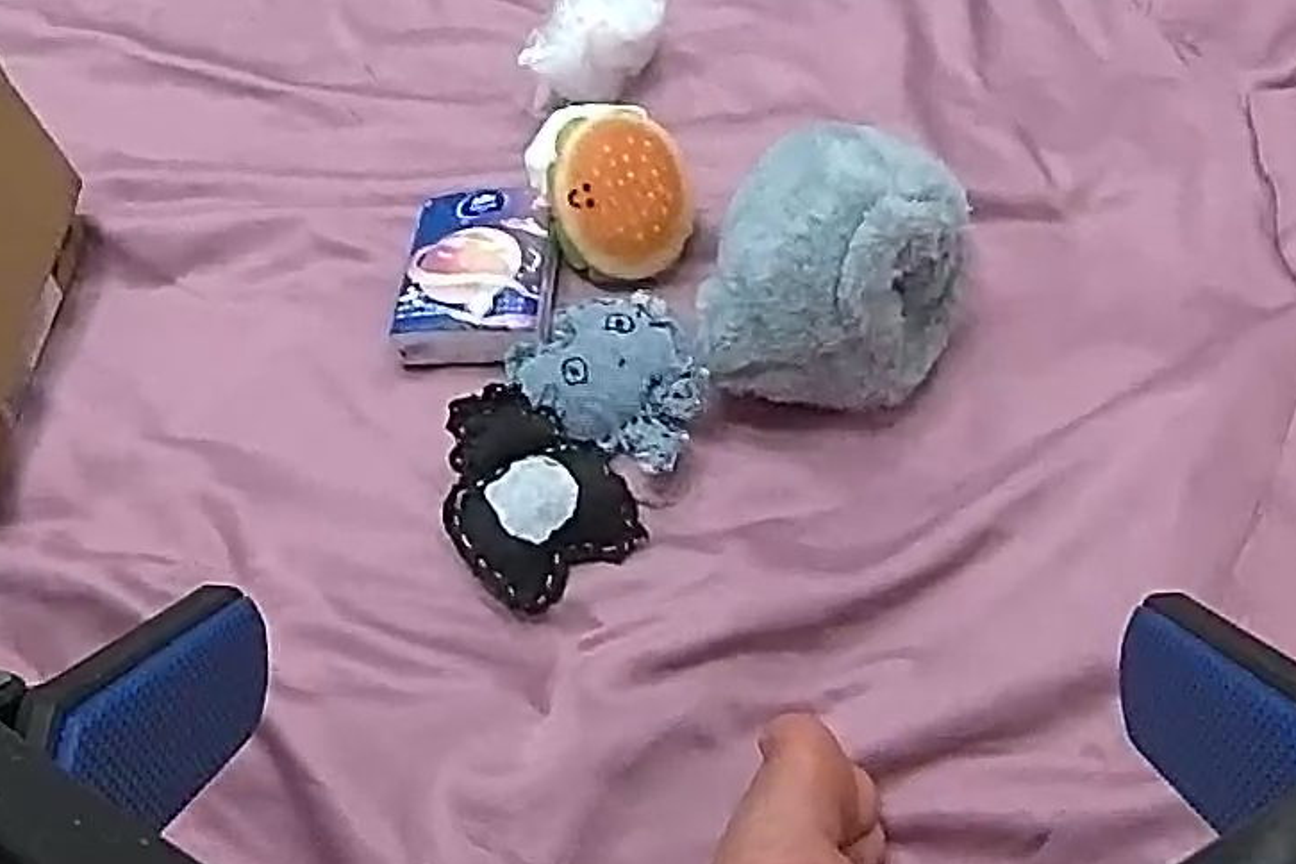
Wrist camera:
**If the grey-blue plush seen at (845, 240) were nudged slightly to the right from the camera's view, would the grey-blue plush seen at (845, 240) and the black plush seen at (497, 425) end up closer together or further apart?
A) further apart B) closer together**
A) further apart

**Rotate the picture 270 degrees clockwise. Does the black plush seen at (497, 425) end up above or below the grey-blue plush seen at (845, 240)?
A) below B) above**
A) below

